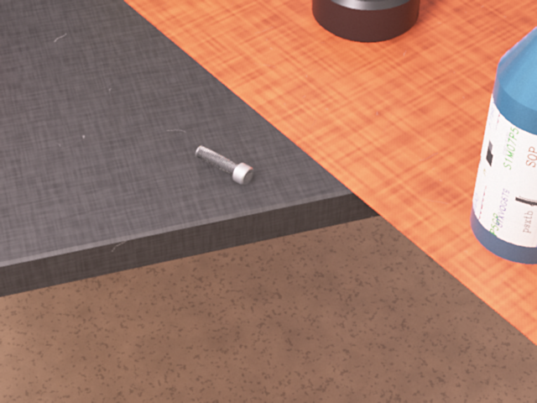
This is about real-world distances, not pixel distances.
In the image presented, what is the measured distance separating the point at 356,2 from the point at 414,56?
0.056 m

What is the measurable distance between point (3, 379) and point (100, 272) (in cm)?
91.7

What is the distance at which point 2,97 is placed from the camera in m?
0.781

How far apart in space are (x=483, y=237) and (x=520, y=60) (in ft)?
0.397

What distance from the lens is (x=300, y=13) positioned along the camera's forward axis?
0.850m

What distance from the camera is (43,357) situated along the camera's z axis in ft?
5.214

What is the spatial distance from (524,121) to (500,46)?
228mm

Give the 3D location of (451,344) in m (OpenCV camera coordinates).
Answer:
(0.253, 0.197, 1.609)

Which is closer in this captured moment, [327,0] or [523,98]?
[523,98]

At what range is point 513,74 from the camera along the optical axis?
0.608 meters

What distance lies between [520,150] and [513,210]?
0.043 meters

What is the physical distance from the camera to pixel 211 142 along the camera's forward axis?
75.1 centimetres

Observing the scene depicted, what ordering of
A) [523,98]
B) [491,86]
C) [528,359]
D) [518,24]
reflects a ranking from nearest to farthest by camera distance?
[523,98], [491,86], [518,24], [528,359]

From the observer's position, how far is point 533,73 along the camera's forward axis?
59.9 centimetres

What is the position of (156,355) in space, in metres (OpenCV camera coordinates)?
(-0.153, 0.210, 1.592)

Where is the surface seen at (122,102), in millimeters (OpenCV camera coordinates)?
(-98, -66, 779)

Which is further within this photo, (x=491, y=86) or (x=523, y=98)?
(x=491, y=86)

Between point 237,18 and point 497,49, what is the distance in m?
0.187

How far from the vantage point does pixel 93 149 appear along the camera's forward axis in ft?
2.443

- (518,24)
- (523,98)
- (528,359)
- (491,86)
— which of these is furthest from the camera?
(528,359)

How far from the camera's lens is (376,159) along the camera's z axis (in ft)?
2.424

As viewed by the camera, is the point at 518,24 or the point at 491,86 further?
the point at 518,24

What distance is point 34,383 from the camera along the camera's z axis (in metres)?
1.558
